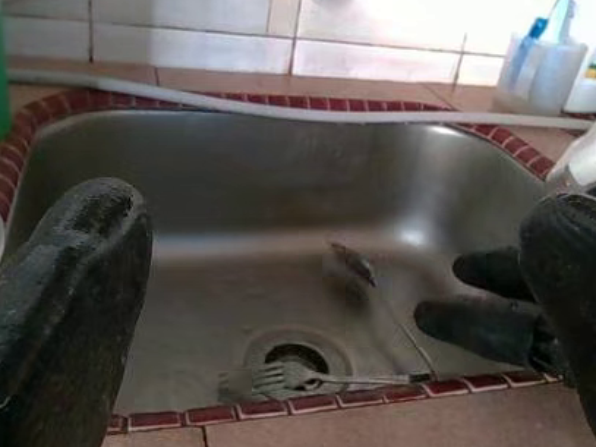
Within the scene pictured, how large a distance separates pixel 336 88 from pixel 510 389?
0.370 m

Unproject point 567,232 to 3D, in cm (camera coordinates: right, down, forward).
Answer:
(4.1, 0.1, 8.9)

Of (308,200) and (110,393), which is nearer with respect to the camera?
(110,393)

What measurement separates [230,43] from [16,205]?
27.9 cm

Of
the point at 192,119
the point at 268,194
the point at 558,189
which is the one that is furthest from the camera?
the point at 268,194

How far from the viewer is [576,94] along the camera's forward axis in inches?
23.44

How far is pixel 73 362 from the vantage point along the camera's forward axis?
69mm

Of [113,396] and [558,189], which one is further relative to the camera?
[558,189]

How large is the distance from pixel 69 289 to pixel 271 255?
0.485m

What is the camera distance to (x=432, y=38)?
0.602m

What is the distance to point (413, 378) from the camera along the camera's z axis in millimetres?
471

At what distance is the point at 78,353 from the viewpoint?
70mm

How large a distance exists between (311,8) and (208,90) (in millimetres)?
136

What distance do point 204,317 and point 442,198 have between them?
24.9 centimetres

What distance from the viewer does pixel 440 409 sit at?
0.234 meters

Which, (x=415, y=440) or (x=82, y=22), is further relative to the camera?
(x=82, y=22)

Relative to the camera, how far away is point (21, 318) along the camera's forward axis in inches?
2.49

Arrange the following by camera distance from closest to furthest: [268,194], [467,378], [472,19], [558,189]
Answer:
[558,189] → [467,378] → [268,194] → [472,19]

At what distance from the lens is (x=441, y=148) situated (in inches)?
21.47

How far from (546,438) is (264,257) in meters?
0.348

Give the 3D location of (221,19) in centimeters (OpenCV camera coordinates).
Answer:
(-7.0, -18.8, 52.8)

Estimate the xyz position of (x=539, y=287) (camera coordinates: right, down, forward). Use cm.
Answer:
(4.0, 1.1, 9.7)

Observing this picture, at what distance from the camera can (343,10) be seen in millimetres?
559
